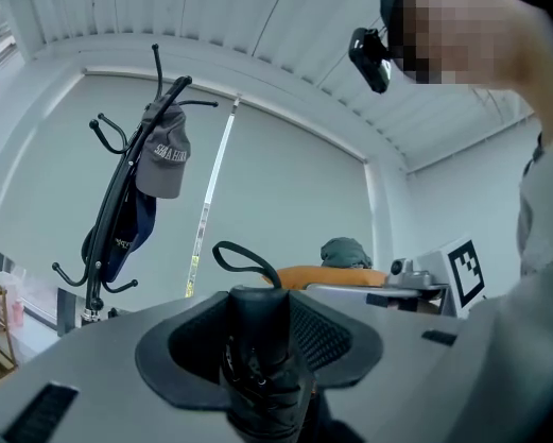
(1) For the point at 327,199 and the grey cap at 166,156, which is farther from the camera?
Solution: It's the point at 327,199.
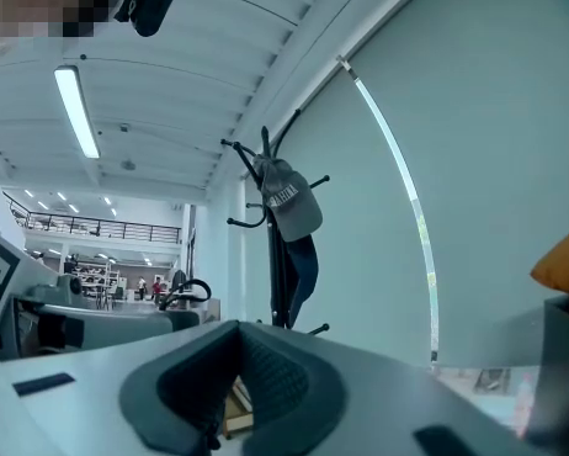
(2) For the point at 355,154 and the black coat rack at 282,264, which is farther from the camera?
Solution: It's the point at 355,154.
